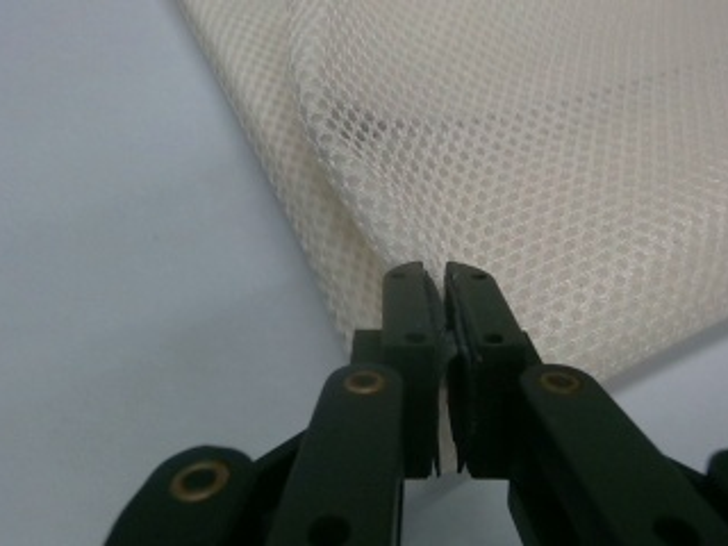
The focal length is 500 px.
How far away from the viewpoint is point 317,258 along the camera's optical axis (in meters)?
0.125

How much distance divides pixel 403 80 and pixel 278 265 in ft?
0.223

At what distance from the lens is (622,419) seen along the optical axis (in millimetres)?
60

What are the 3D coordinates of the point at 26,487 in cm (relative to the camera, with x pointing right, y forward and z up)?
(-7.6, 11.4, -4.9)

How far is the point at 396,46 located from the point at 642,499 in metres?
0.150

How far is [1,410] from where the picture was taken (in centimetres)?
12.1

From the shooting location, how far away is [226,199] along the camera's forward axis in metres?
0.154

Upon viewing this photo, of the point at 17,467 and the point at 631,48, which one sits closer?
the point at 17,467

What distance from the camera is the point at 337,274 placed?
118 mm

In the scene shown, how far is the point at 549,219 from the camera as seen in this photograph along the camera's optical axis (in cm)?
12.0

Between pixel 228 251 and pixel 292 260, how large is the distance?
0.019 metres

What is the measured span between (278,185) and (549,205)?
0.073 metres

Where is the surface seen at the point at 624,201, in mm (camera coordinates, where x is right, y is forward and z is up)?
(67, 124, 19)

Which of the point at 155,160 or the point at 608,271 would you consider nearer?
the point at 608,271

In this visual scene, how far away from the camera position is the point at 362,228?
108 mm

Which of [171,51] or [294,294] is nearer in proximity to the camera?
[294,294]

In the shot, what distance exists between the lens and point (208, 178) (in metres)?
0.157
